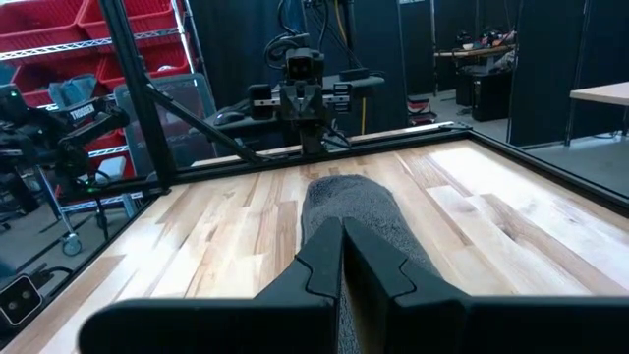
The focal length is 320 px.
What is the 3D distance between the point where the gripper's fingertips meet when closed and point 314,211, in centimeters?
29.0

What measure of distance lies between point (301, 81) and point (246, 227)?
271 mm

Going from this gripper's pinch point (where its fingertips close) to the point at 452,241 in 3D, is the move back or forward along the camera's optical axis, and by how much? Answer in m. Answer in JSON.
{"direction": "forward", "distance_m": 0.278}

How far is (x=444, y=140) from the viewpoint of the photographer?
0.754 meters

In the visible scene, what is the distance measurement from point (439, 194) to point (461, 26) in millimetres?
4532

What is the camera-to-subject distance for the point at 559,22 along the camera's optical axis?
2424 millimetres

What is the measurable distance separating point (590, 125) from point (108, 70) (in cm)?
378.9

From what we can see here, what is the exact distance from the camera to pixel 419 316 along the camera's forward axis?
4.8 centimetres

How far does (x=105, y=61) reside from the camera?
201.2 cm

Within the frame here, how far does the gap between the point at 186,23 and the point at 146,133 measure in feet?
5.378

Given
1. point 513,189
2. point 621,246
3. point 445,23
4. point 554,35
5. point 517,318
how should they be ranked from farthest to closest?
point 445,23
point 554,35
point 513,189
point 621,246
point 517,318

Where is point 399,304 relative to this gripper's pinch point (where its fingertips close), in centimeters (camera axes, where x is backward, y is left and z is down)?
(5.3, -0.5, 0.4)

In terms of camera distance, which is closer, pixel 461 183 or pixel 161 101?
pixel 461 183

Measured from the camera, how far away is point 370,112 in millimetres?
2132

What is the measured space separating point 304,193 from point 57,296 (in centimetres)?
38.3

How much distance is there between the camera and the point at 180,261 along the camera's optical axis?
438 millimetres

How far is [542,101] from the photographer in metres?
2.642

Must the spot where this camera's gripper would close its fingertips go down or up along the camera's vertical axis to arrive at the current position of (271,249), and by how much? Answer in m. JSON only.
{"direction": "down", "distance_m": 0.077}

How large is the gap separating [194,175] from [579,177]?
739 millimetres

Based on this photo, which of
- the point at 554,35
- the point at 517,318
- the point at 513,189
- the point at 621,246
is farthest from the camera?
the point at 554,35

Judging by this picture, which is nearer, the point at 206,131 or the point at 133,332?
the point at 133,332

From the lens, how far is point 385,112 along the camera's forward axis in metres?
2.199

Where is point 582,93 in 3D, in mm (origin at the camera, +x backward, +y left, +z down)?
(-1332, -1140, -357)

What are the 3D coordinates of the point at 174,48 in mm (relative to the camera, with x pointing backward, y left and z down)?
(-2016, 879, -825)

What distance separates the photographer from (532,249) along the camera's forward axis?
35.0 cm

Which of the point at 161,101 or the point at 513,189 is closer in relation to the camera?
the point at 513,189

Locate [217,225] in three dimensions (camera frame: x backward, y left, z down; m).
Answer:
(-0.524, 0.156, 0.078)
